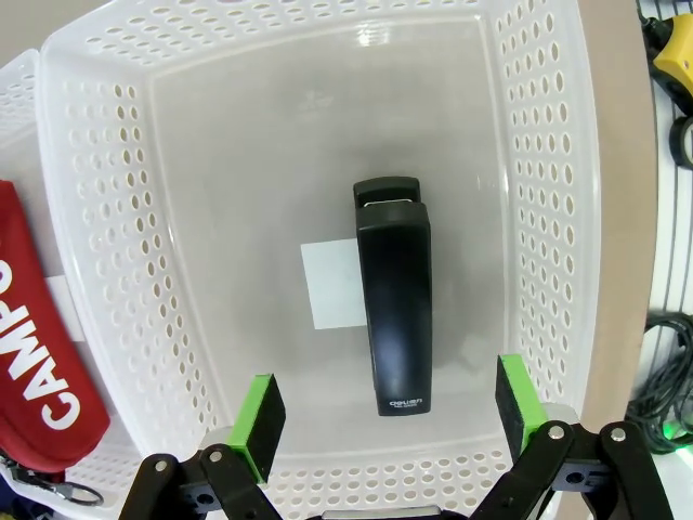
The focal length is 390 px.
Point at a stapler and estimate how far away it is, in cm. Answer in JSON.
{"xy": [395, 309], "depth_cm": 16.2}
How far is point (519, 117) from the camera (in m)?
0.16
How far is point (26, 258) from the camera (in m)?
0.21
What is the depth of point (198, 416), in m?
0.22
